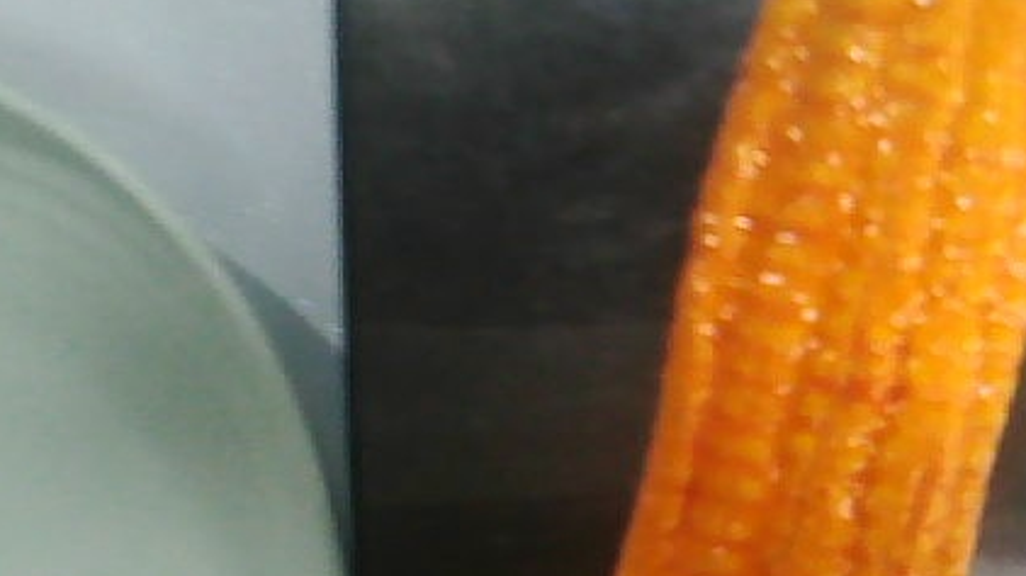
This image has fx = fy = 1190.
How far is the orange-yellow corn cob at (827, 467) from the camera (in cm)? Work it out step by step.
Actual size ≈ 3.5 cm
Opposite edges: (657, 426), (981, 505)
Size in the image = √((981 − 657)² + (505 − 426)²) = 333 px
Depth = focal length × actual size / size in the image = 1190 × 3.5 / 333 = 12.5 cm
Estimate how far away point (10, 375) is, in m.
0.211
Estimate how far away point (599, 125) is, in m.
0.162
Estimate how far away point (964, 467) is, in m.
0.125
